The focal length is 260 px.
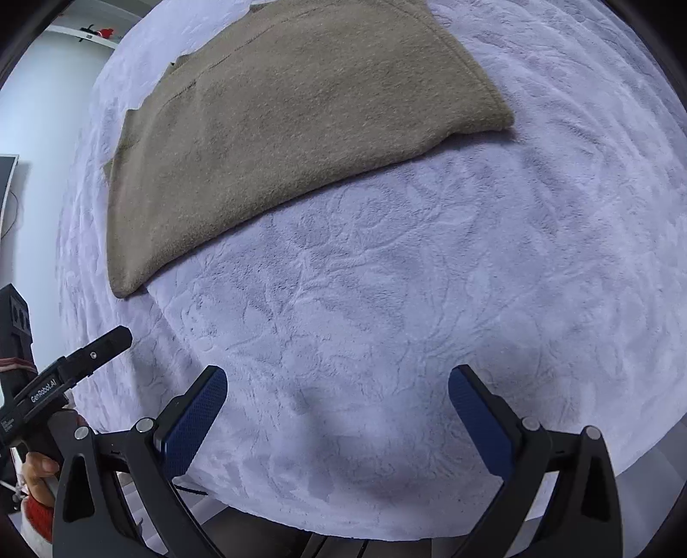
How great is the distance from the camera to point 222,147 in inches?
6.82

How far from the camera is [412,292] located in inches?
5.64

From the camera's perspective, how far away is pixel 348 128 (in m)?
0.141

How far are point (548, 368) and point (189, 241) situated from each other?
268 mm

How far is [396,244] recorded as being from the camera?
146 millimetres

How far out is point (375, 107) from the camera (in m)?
0.134

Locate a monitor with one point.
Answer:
(6,189)

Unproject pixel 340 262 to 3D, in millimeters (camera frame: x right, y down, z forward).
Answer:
(2, -18, 157)

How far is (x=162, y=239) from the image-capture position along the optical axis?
0.198 meters

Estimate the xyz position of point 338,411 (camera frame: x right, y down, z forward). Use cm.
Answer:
(0.1, 7.5, 15.5)

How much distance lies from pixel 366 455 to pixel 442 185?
17.2cm

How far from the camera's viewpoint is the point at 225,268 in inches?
7.66

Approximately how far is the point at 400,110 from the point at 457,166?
0.049m

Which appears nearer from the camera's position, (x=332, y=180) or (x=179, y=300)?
(x=332, y=180)

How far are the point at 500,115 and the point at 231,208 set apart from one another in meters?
0.183

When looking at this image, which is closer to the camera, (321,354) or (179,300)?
(321,354)

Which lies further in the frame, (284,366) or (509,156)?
(284,366)

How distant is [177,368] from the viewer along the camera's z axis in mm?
223
